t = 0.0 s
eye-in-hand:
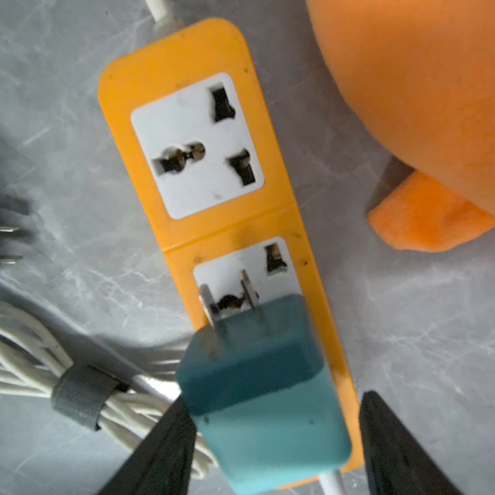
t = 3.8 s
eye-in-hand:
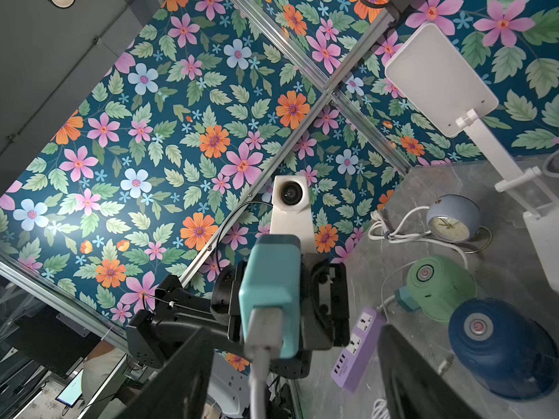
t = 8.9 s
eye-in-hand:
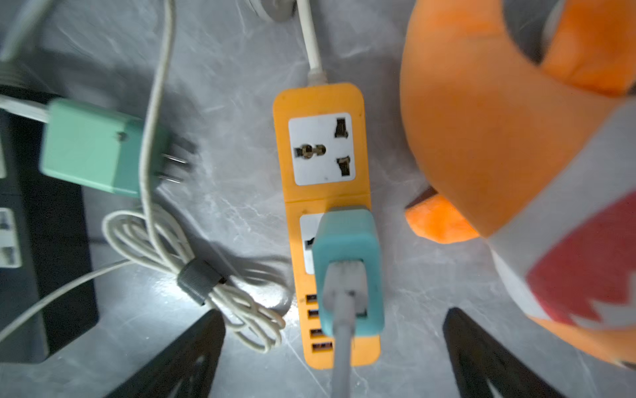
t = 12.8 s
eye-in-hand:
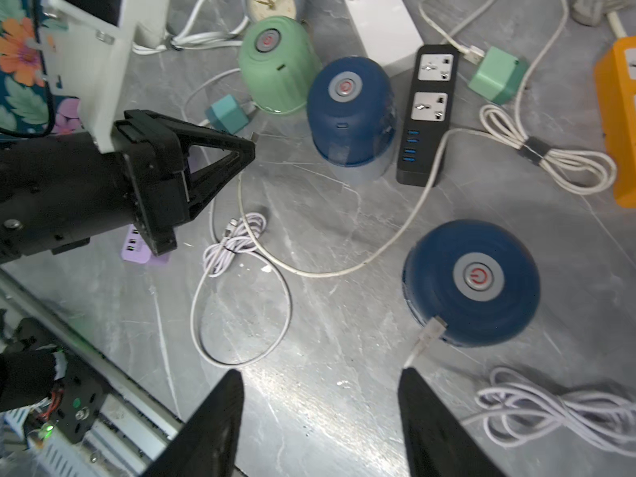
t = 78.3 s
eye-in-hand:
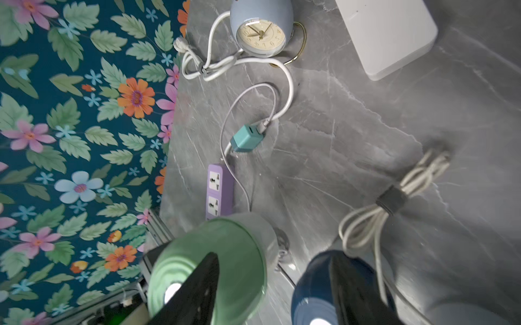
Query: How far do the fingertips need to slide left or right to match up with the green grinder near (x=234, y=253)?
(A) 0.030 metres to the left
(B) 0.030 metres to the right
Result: (A) 0.030 metres to the left
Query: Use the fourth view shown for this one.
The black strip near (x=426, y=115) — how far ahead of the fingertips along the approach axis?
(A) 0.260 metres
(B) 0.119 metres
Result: (A) 0.260 metres
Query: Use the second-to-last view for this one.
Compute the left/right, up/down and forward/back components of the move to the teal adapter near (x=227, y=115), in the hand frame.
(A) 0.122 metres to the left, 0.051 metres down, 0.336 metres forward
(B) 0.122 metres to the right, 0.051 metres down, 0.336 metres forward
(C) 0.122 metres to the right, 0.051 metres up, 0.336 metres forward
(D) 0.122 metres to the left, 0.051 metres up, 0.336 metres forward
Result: (D) 0.122 metres to the left, 0.051 metres up, 0.336 metres forward
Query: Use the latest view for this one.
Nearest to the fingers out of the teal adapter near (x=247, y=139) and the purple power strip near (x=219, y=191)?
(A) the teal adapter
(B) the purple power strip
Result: (A) the teal adapter
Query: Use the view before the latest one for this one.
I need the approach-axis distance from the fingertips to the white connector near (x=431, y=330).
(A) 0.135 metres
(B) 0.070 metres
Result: (B) 0.070 metres
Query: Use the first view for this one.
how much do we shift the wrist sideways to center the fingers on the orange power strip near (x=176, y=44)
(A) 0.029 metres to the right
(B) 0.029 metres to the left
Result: (B) 0.029 metres to the left
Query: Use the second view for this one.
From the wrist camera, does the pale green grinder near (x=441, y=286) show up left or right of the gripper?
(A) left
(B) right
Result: (B) right
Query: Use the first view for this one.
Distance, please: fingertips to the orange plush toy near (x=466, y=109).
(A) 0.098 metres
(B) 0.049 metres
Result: (A) 0.098 metres
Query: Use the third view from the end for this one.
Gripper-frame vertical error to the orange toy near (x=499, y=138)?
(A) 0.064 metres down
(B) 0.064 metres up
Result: (B) 0.064 metres up
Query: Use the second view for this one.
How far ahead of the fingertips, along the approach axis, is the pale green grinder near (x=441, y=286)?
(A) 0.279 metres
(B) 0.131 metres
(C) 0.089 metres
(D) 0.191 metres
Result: (D) 0.191 metres
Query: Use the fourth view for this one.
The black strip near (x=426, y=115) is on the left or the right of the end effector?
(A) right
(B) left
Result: (A) right
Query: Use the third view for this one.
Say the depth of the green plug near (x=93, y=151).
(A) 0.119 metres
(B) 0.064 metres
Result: (A) 0.119 metres
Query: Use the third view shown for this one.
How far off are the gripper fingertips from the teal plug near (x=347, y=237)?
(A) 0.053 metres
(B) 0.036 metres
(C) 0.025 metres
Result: (B) 0.036 metres
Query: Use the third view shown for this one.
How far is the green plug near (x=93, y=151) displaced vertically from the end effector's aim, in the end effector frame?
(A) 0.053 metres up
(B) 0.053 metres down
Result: (A) 0.053 metres up
